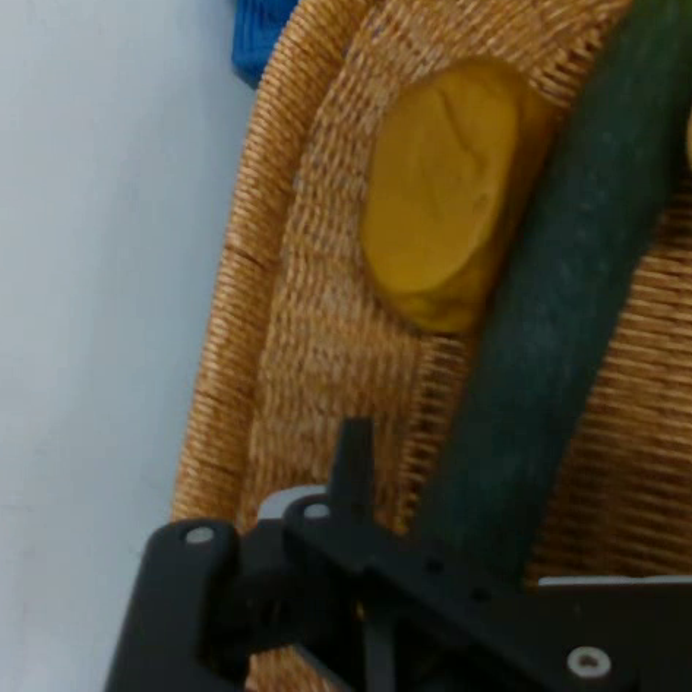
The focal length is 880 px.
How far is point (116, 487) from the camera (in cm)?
43.9
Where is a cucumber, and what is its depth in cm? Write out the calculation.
Pixel: (602, 195)
Endpoints: (517, 243), (630, 288)
Apparent size = √((630 − 517)² + (288 − 243)²) = 122 px
Actual size ≈ 3.7 cm
Distance from the camera = focal length × actual size ÷ apparent size = 880 × 3.7 ÷ 122 = 26.7 cm
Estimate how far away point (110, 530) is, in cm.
43.4
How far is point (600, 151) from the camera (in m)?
0.266
